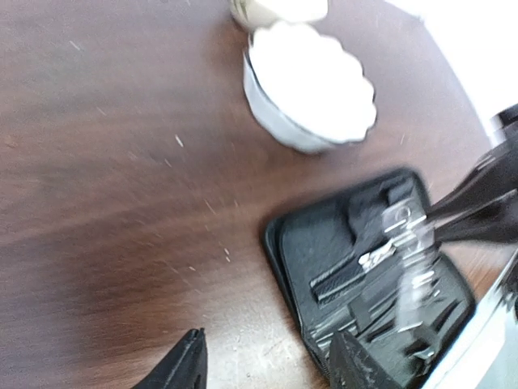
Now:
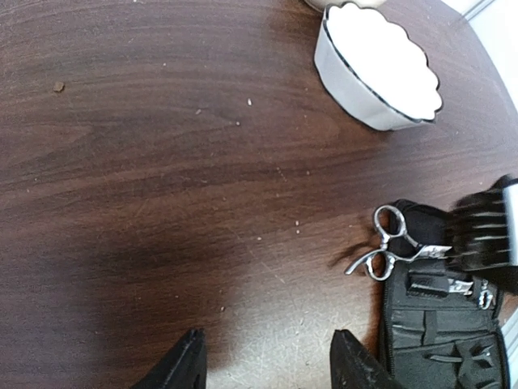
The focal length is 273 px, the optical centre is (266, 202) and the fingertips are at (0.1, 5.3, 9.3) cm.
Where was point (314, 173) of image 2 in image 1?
[242, 203]
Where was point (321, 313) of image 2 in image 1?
[257, 330]
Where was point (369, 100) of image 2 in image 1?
[292, 131]
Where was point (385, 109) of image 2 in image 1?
[308, 138]
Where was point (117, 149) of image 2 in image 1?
[64, 197]
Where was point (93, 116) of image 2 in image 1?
[42, 167]
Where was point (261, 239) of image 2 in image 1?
[194, 269]
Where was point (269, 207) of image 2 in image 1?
[200, 239]
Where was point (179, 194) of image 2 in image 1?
[119, 235]
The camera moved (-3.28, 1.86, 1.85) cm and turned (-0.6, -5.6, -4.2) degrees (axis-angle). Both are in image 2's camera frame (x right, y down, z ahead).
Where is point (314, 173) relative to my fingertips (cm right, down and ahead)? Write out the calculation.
Same point in image 1: (242, 203)
Lens distortion: small
Without the rotation = (242, 203) rotated by (0.6, 5.6, 4.2) degrees = (269, 199)
Disparity in x = 269 - 314 = -45 px
Pixels from centre = 269 - 266 = 3 px
Depth = (focal length * move right - pixels from centre * move ahead) / disparity = (273 * (-3.28) - 3 * 1.85) / (-45) = (-895.44 - 5.55) / (-45) = -900.99 / (-45) = 20.0 cm
Right of the camera = (x - centre x) * depth / focal length = (314 - 266) * 20.0 / 273 = 3.5 cm
Down from the camera = (y - centre y) * depth / focal length = (173 - 202) * 20.0 / 273 = -2.1 cm
Offset = (right, down, depth) - fingertips = (3.5, -2.1, 20.0) - (0.1, 5.3, 9.3) = (3.4, -7.4, 10.7) cm
Is that point where the fingertips would close? no
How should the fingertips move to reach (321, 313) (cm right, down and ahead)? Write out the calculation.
Same point in image 1: (257, 330)
Lens distortion: too large to triangulate
Depth ≈ 17.2 cm
Right of the camera ≈ 3.8 cm
Down from the camera ≈ 7.5 cm
Offset = (right, down, depth) - fingertips = (3.8, 7.5, 17.2) - (0.1, 5.3, 9.3) = (3.7, 2.2, 7.9) cm
Is that point where the fingertips would close? no
